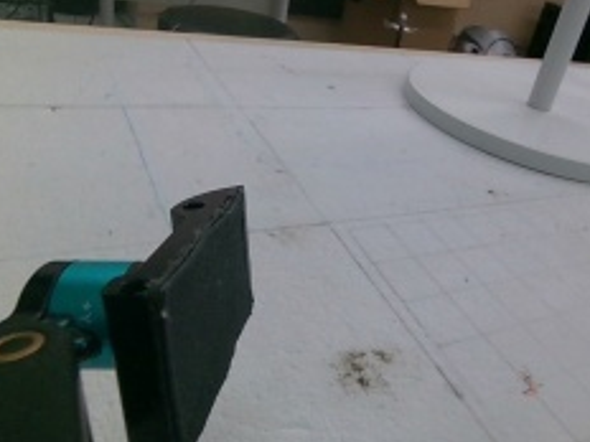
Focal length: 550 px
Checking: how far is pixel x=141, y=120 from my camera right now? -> approx. 30.7 cm
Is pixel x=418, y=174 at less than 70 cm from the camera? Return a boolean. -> true
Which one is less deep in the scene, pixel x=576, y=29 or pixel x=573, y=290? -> pixel x=573, y=290
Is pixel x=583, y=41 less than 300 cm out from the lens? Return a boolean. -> true
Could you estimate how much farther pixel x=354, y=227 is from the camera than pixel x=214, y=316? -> approx. 15.7 cm
